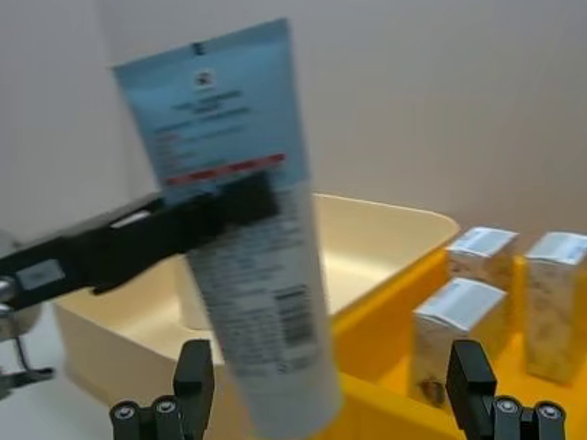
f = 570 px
What's the length of the vector from pixel <258, 267> to pixel <274, 307> in m? Roughly 0.019 metres.
In this picture, how far from the camera is pixel <274, 307> in m? Roughly 0.236 metres.
Quick one: depth of pixel <338, 408> in m? Roughly 0.259 metres.
I'd like the distance from the camera to pixel <384, 378>. Measure in m. Roughly 0.442 metres.
Which one's further back, pixel <258, 267> or pixel <344, 44>? Pixel <344, 44>.
What is the direct line distance between pixel <384, 378> and pixel <3, 285> in m? Roughly 0.295 metres.
depth of pixel <23, 382>
Measure in m. Roughly 0.281 metres.
